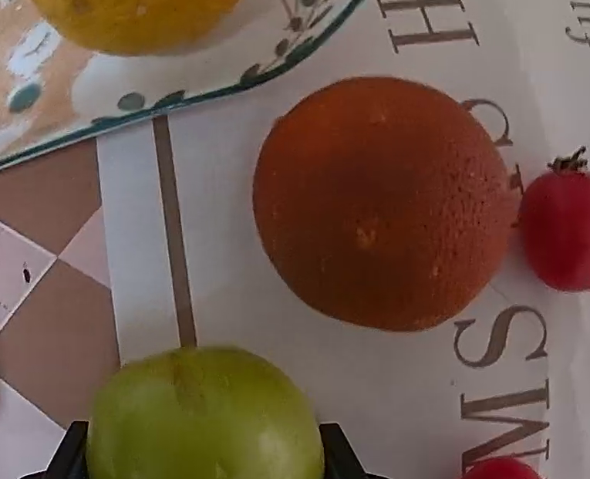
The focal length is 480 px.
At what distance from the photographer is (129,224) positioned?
0.136m

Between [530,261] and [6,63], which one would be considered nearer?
[530,261]

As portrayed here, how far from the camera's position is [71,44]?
13.9 centimetres

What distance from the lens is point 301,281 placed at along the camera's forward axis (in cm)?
9.0

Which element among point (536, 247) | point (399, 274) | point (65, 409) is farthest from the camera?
point (65, 409)

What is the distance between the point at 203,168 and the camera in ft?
0.446

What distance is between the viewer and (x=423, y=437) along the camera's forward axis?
0.120 meters

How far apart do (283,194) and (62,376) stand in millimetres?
98

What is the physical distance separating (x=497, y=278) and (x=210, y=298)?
0.081 meters

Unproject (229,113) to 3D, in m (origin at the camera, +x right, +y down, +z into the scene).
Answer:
(-0.018, -0.038, 0.137)

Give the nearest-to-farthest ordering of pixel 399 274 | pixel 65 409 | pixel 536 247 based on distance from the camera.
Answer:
pixel 399 274 < pixel 536 247 < pixel 65 409

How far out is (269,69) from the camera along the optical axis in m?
0.107

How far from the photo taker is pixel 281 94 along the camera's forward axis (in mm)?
136

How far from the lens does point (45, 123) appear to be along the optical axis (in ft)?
0.406

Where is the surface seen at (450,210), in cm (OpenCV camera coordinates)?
(2.7, -0.6, 8.1)

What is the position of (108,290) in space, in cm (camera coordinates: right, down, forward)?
(-5.6, 1.5, 13.4)

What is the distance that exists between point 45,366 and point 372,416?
0.335 feet

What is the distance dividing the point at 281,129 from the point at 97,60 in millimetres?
82

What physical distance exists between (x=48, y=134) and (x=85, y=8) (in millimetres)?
40

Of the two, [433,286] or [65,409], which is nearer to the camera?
[433,286]

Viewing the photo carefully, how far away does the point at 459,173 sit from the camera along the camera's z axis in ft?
0.271

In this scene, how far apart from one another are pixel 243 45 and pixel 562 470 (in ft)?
0.495

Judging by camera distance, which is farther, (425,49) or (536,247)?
(425,49)
